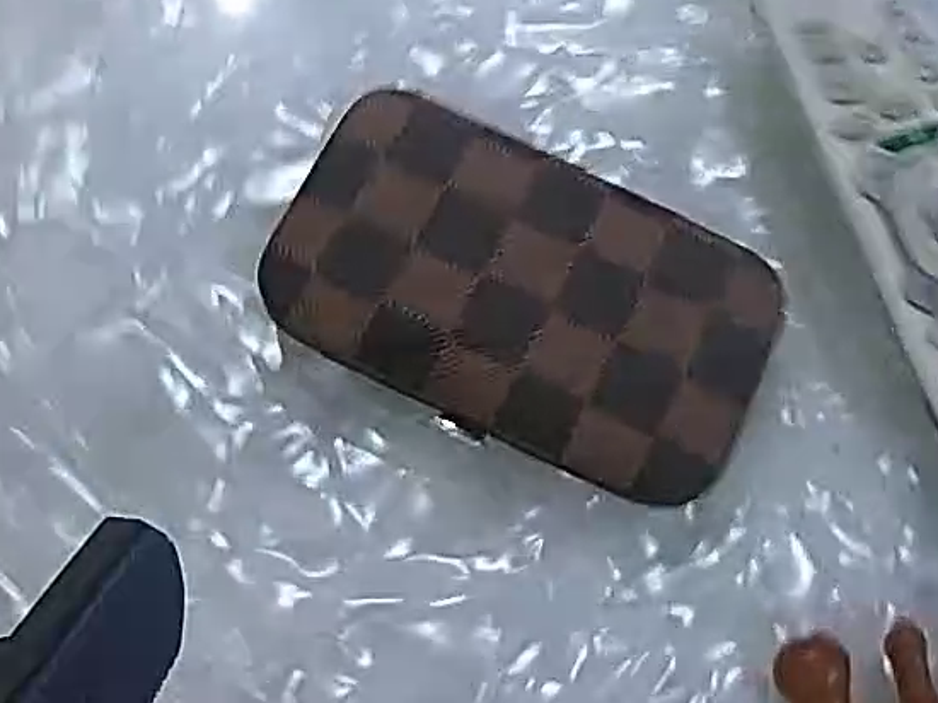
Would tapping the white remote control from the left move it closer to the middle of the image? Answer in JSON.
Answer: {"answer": "no"}
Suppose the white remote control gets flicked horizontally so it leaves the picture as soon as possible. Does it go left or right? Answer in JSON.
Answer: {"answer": "right"}
